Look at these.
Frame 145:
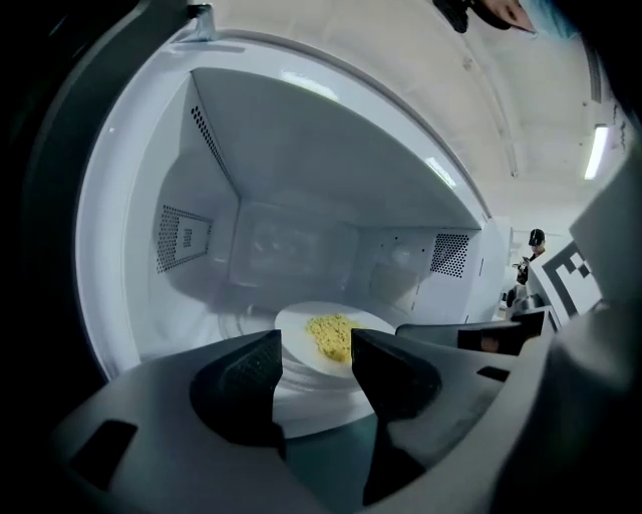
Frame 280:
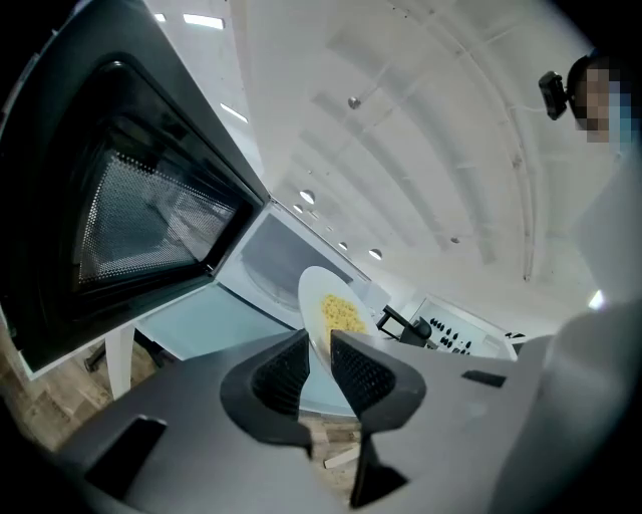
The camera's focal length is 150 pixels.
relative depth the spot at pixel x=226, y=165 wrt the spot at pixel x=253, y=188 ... -0.079 m.
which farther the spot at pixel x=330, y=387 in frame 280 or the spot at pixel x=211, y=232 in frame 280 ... The spot at pixel x=330, y=387 in frame 280.
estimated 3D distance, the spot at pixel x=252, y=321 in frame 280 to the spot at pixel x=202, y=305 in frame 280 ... 0.121 m.
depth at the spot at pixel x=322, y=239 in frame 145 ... 0.348 m.
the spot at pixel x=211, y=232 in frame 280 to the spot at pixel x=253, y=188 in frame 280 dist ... 0.111 m.
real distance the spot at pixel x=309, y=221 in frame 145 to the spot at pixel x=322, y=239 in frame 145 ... 0.052 m.
